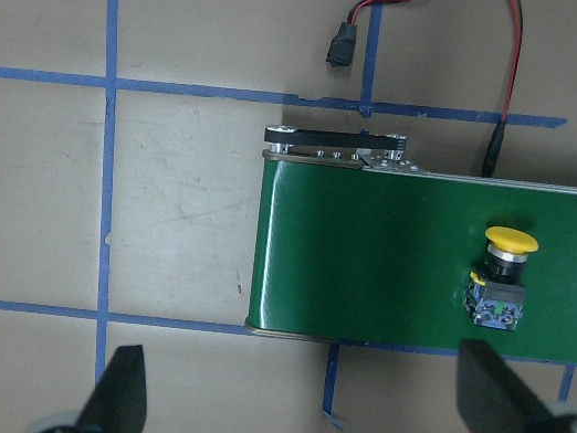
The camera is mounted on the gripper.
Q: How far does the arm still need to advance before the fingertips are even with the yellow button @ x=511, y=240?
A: 0.244 metres
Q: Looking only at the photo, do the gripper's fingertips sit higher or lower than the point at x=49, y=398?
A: higher
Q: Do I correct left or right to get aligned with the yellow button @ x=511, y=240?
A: right
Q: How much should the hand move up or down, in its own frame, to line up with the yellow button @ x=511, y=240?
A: 0.026 metres down
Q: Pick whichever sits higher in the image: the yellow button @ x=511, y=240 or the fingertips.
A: the yellow button @ x=511, y=240
